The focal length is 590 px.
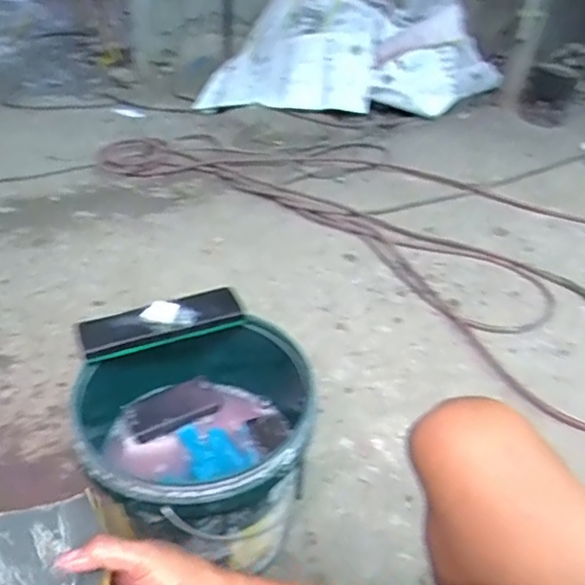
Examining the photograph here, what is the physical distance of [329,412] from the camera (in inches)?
46.32

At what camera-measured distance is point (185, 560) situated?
45.2cm

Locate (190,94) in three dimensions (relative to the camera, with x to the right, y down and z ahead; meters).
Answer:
(-0.440, -0.852, 2.554)

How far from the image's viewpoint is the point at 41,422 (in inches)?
43.76

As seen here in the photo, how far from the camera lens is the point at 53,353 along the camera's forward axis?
1.21 metres

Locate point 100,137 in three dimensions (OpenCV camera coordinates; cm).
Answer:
(-70.5, -56.9, 218.1)

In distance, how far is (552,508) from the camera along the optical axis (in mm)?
458

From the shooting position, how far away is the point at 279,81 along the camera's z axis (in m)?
2.48

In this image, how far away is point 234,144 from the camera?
2223mm

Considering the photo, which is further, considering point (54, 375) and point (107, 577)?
point (54, 375)

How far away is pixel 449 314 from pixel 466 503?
39.22 inches

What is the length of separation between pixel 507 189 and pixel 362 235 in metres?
0.79

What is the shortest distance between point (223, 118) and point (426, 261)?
1.07 m

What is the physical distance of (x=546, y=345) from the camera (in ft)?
4.48

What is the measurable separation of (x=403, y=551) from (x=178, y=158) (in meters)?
1.54

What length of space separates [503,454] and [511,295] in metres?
1.15

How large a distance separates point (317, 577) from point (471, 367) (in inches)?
23.40

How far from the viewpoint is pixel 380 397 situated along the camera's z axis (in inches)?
48.41

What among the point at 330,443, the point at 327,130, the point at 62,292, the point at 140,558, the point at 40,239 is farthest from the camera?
the point at 327,130

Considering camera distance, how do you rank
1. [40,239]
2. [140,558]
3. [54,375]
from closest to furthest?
[140,558]
[54,375]
[40,239]

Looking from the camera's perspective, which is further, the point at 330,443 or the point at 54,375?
the point at 54,375

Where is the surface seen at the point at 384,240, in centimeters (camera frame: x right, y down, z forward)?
(25.6, -14.6, 165.7)

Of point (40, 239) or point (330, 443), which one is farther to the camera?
point (40, 239)
